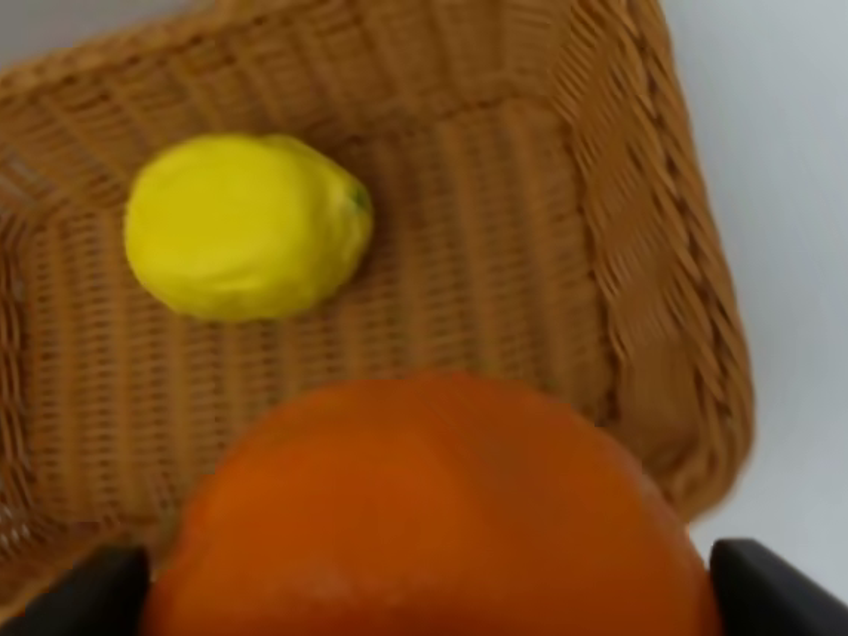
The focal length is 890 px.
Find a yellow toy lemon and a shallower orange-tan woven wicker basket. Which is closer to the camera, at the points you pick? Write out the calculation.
Yellow toy lemon: at (248, 229), depth ≈ 28.9 cm
Shallower orange-tan woven wicker basket: at (515, 134), depth ≈ 33.1 cm
Compare the depths: 28.9 < 33.1
Answer: yellow toy lemon
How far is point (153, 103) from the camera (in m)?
0.330
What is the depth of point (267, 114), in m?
0.335
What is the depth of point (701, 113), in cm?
33.3
